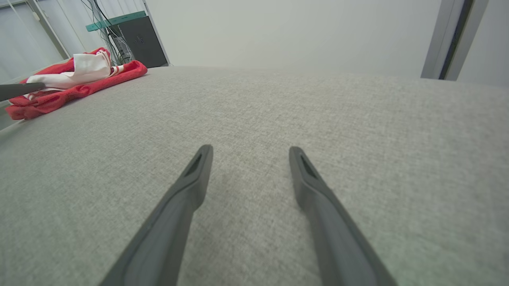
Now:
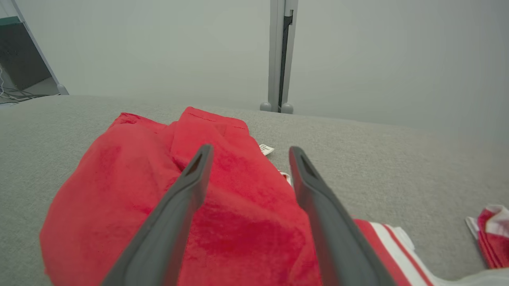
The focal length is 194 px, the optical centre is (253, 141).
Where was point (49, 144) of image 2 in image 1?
[146, 112]
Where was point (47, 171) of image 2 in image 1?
[132, 148]
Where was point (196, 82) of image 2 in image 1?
[309, 53]
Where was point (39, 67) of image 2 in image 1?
[159, 55]
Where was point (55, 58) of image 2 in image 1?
[169, 38]
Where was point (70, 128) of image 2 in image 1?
[172, 94]
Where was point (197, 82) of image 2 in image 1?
[310, 54]
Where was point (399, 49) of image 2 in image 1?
out of view
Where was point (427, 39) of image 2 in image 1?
out of view
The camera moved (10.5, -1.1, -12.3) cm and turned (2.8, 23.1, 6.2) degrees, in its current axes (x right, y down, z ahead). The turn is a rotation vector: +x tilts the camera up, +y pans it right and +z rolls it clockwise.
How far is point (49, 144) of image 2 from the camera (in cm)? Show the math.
In image 1: (146, 112)
Lens distortion: too large to triangulate
Depth ≈ 27.3 cm
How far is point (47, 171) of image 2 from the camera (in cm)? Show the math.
In image 1: (132, 148)
Lens distortion: too large to triangulate
Depth ≈ 22.6 cm
